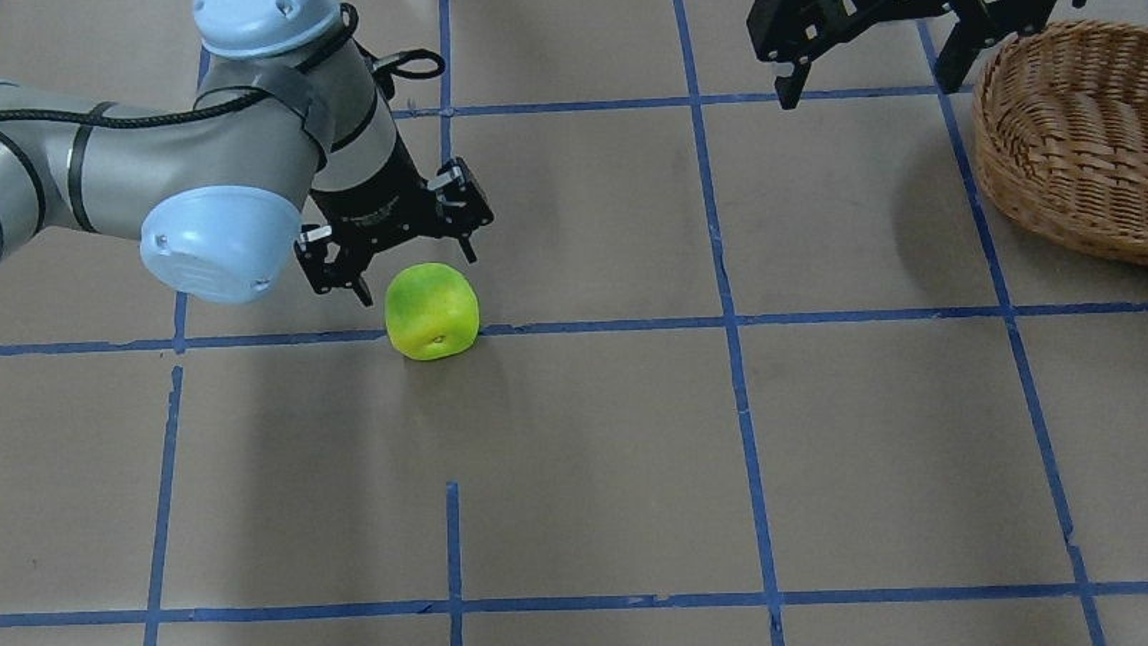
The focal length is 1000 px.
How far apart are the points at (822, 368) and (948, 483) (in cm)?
13.3
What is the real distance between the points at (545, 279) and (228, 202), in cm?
44.4
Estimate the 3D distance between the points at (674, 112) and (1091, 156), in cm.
37.1
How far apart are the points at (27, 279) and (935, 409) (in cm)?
81.3
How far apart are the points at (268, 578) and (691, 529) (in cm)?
34.2
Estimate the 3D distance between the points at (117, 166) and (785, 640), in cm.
59.2
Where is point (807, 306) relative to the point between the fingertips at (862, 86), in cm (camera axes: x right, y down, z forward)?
8.0, 11.5, 29.5
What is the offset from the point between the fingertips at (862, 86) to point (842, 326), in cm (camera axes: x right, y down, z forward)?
10.7, 13.3, 28.6
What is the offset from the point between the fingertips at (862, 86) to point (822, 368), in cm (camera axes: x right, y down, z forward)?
8.6, 16.9, 27.6
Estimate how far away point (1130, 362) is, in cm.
83.6
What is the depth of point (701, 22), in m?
1.01
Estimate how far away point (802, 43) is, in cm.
52.9
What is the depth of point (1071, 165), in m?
0.90
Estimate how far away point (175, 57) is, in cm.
103.4
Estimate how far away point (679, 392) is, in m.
0.85
